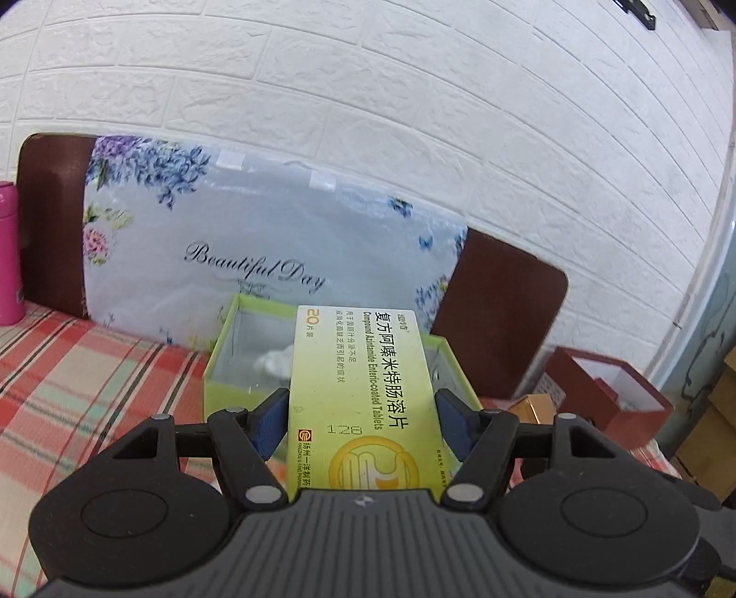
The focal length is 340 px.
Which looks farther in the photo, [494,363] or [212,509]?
[494,363]

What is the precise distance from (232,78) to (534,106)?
38.2 centimetres

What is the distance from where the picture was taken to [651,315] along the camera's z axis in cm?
57.0

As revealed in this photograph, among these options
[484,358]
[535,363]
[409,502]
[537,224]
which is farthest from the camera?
[535,363]

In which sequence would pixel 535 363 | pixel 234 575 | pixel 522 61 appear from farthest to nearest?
pixel 535 363 > pixel 522 61 > pixel 234 575

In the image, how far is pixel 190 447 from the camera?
0.084 m

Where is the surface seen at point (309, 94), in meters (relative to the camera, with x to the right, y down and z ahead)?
(-0.059, -0.244, 0.326)

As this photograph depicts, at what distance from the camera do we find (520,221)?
0.432 m

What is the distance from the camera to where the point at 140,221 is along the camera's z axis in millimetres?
332

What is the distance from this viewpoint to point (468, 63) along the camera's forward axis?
32.5cm

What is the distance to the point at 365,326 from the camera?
166mm

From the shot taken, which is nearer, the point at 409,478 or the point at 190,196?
the point at 409,478

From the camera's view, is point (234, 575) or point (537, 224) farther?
point (537, 224)

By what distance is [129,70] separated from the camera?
0.864ft

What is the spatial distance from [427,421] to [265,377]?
0.757ft

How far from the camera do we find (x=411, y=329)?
6.60 inches

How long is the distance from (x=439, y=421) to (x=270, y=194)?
0.308 meters

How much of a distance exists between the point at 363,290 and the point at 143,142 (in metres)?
0.327

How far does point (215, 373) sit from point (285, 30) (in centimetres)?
37.7

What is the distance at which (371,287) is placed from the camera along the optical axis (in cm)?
41.8

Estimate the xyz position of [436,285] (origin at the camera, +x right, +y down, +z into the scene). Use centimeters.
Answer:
(9.4, -3.3, 43.1)

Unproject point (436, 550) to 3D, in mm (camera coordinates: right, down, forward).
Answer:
(12, 39, 45)

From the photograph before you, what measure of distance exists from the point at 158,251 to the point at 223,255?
0.086 metres
